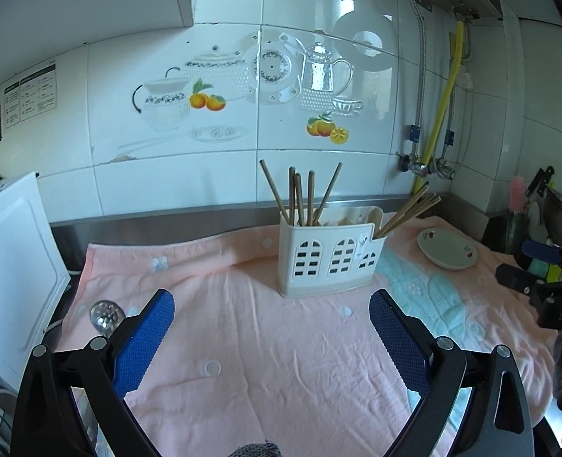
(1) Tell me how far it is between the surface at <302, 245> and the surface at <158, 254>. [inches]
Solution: That's roughly 11.5 in.
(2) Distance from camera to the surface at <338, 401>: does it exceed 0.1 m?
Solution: Yep.
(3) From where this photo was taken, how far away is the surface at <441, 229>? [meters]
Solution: Close to 0.603 m.
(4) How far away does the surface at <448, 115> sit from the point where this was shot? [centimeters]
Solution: Approximately 49.5 cm.
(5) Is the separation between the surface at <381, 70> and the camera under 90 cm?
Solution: Yep.
